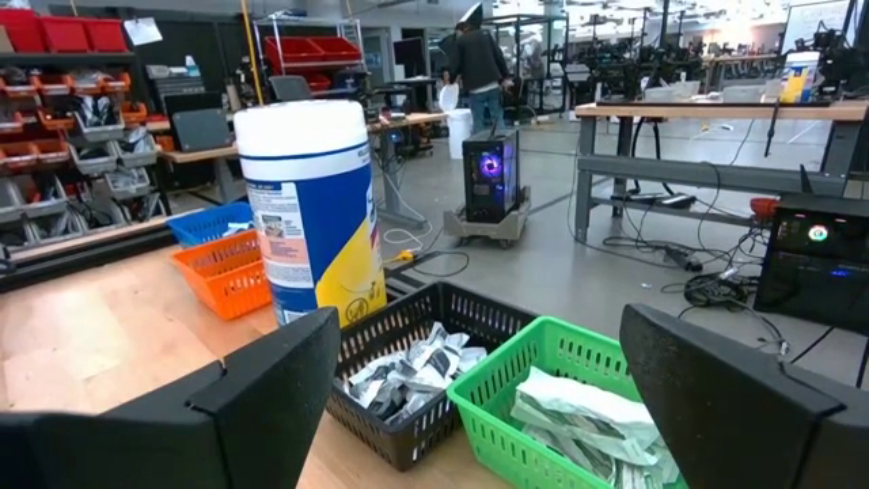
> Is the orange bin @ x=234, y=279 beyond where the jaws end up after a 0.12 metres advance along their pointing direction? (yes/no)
yes
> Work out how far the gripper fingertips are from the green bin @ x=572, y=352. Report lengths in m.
The gap is 0.231 metres.
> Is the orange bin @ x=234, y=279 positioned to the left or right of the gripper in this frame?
Left!
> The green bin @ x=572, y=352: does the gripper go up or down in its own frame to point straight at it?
For pointing at the green bin @ x=572, y=352, the required vertical shift in the gripper's frame is down.
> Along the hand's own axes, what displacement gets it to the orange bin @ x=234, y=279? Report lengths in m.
Go 0.216 metres left, 0.131 metres down and 0.305 metres forward.
